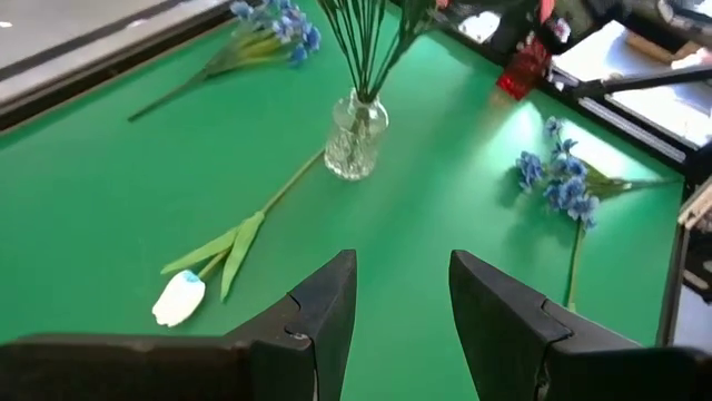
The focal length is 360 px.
From the camera's view, which side of the gripper is the long leaf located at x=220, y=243 on, right or left?
(A) right
(B) left
Answer: B
Suppose a robot drags the long leaf a little to the right. Relative to the image, is that away from the centre or toward the centre?
(A) toward the centre
(B) away from the centre
Answer: A
